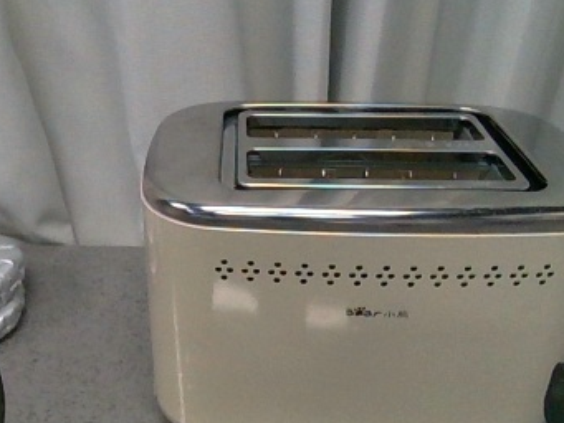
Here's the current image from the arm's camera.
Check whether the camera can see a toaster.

Yep.

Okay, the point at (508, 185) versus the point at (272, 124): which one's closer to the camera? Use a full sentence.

Of the point at (272, 124) and the point at (508, 185), the one nearer the lens is the point at (508, 185).

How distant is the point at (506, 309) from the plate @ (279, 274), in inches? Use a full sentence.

This image doesn't seem to have a plate in it.

